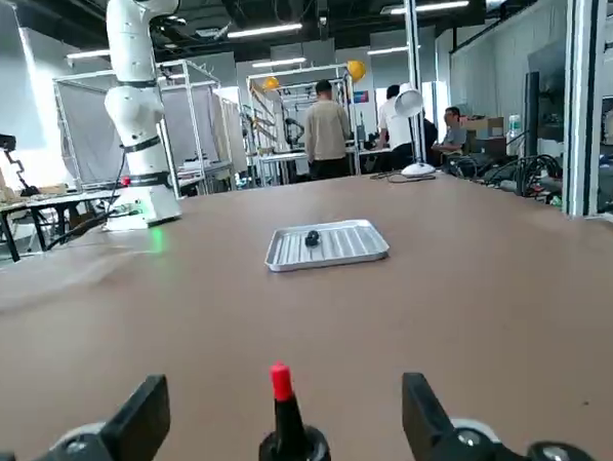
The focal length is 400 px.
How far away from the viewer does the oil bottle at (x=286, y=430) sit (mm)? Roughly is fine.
119 mm
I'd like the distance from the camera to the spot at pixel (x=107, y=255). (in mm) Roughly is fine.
876 mm
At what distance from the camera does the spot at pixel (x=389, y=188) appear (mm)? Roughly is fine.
1335 mm
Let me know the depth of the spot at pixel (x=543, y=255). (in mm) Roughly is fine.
542 mm
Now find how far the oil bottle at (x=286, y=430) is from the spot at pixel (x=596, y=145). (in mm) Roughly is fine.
744 mm
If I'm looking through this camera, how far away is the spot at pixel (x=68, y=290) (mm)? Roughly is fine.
654 mm
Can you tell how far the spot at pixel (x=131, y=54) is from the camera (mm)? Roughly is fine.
1113 mm
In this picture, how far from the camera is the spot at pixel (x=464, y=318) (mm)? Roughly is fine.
395 mm
